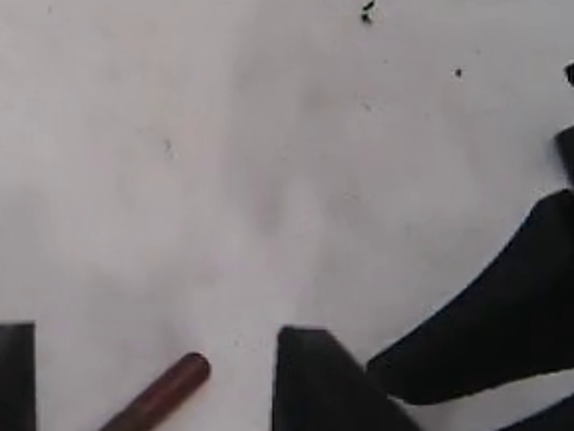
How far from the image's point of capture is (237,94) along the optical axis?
1.088 ft

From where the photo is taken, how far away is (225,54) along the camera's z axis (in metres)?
0.334

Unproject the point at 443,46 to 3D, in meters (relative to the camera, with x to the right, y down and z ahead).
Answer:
(0.061, -0.067, 0.396)

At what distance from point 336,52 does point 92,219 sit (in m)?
0.124

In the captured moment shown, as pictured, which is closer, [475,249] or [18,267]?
[18,267]

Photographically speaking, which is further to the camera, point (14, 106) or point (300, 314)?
point (300, 314)

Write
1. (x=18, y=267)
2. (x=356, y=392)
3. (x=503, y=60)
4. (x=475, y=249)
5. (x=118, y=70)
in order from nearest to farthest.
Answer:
(x=356, y=392)
(x=18, y=267)
(x=118, y=70)
(x=475, y=249)
(x=503, y=60)

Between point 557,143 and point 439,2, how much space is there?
0.239 feet

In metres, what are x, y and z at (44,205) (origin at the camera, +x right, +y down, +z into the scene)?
(-0.070, -0.003, 0.280)

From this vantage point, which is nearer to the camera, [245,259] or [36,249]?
[36,249]

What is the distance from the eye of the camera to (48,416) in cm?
26.2

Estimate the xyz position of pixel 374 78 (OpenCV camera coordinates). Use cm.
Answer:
(3.2, -5.1, 36.9)

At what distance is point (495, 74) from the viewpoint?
406 mm

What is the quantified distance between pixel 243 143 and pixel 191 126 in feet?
0.064

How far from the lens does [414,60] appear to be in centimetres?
38.4

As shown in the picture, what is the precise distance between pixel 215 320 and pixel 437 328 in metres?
0.077

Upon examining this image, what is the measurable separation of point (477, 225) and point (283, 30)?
10.1cm

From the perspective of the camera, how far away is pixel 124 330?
0.925ft

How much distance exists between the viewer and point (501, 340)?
24.2 centimetres

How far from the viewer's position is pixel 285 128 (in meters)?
0.339

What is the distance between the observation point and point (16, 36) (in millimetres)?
291

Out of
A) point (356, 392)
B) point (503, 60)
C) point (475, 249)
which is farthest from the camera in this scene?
point (503, 60)

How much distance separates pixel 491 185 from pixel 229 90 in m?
0.114
